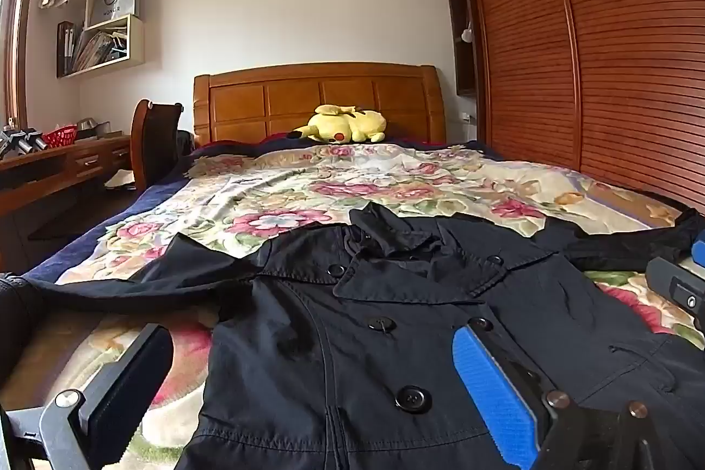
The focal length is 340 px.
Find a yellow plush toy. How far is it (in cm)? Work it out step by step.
Pixel: (340, 125)
Edges: (308, 122), (385, 127)
Span in the image = sqrt((385 - 308)^2 + (127 - 122)^2) = 77 px
True span: about 37.3 cm
Distance = focal length * true span / span in the image = 340 * 37.3 / 77 = 164.7 cm
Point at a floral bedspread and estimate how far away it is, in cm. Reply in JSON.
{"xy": [237, 202], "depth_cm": 85.0}
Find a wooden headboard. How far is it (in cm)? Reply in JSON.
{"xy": [252, 104], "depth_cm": 170.9}
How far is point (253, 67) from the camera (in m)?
1.718
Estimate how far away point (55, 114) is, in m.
1.433
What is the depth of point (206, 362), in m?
0.277
